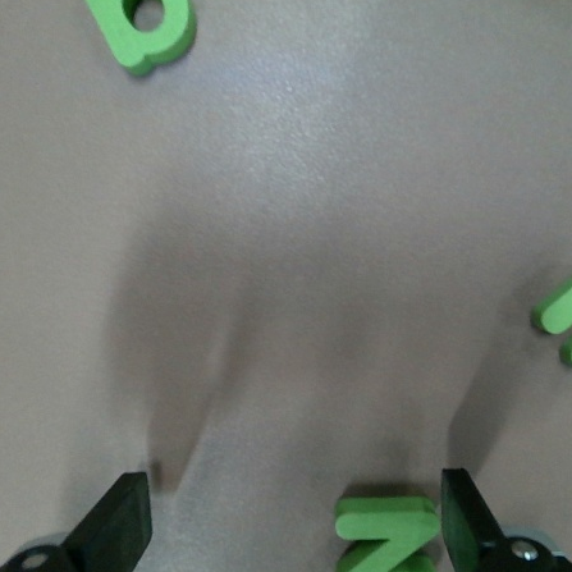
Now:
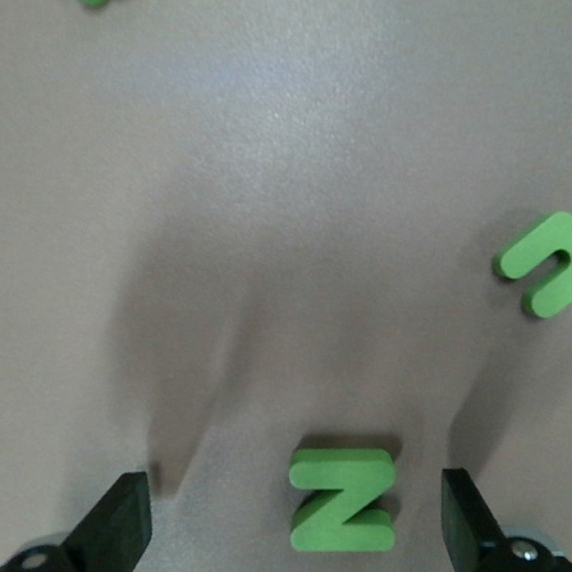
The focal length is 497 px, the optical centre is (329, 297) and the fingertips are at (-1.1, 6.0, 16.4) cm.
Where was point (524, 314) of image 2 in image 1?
[563, 365]
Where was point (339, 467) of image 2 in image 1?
[384, 518]
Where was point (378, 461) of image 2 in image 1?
[421, 511]
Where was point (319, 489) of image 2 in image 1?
[364, 539]
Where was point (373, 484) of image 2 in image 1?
[417, 533]
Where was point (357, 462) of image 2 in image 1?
[401, 512]
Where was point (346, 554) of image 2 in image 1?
out of view
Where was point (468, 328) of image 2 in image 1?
[508, 379]
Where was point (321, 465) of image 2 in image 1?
[367, 516]
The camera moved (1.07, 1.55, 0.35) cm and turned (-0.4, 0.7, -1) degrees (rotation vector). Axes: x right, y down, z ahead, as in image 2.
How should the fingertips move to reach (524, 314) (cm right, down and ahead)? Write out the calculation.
Match in image 1: (563, 365)
Lens distortion: small
Corrected for the turn = (563, 365) rotated by (0.4, -0.7, 1) degrees = (554, 365)
Parallax in y = 365 - 314 = 51 px
Pixels from centre = 365 - 297 = 68 px
Depth = (focal length * move down - pixels from centre * move ahead) / parallax = (497 * 1.55 - 68 * 0.35) / 51 = (770.35 - 23.8) / 51 = 746.55 / 51 = 14.6 cm
Right of the camera = (x - centre x) * depth / focal length = (524 - 329) * 14.6 / 497 = 5.7 cm
Down from the camera = (y - centre y) * depth / focal length = (314 - 297) * 14.6 / 497 = 0.5 cm
From the fingertips = (right, down, depth) - fingertips = (5.7, 0.5, 14.6) - (-1.1, 6.0, 16.4) = (6.8, -5.5, -1.8) cm
Would the fingertips close on that exact spot? no
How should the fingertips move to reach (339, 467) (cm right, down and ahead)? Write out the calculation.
Match in image 1: (384, 518)
Lens distortion: small
Corrected for the turn = (384, 518) rotated by (0.4, -0.7, 1) degrees = (374, 514)
Parallax in y = 514 - 467 = 47 px
Pixels from centre = 514 - 297 = 217 px
Depth = (focal length * move down - pixels from centre * move ahead) / parallax = (497 * 1.55 - 217 * 0.35) / 47 = (770.35 - 75.95) / 47 = 694.4 / 47 = 14.8 cm
Right of the camera = (x - centre x) * depth / focal length = (339 - 329) * 14.8 / 497 = 0.3 cm
Down from the camera = (y - centre y) * depth / focal length = (467 - 297) * 14.8 / 497 = 5.1 cm
From the fingertips = (right, down, depth) - fingertips = (0.3, 5.1, 14.8) - (-1.1, 6.0, 16.4) = (1.4, -0.9, -1.6) cm
Would the fingertips close on that exact spot? maybe
